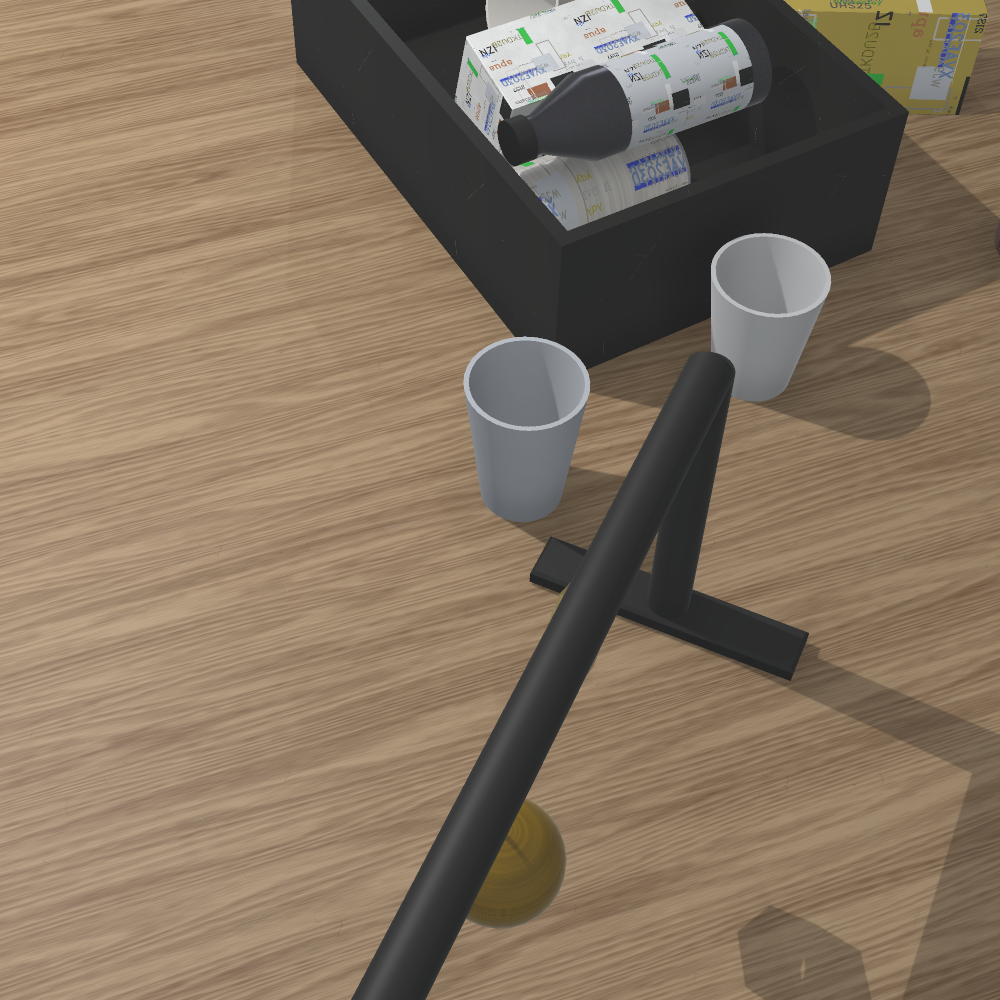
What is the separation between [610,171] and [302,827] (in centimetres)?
48.6

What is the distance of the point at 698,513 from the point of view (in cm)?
84.9

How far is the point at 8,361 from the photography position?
1051 mm

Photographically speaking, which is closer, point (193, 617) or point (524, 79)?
point (193, 617)

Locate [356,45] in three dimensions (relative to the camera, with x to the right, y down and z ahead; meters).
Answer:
(-0.099, -0.314, 1.123)

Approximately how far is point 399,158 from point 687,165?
200 mm

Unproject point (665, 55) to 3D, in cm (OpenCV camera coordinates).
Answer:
(10.8, -28.9, 105.8)

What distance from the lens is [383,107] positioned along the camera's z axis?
1123 millimetres

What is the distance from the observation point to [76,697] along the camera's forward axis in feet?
2.945

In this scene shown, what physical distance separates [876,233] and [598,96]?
24.1cm

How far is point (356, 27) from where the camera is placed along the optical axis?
1110mm

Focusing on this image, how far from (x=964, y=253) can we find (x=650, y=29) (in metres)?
0.269

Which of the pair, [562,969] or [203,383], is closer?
[562,969]

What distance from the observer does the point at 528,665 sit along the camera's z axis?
0.666 m

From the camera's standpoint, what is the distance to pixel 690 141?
1197mm

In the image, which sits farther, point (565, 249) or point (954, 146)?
point (954, 146)

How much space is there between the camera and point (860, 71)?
1064mm
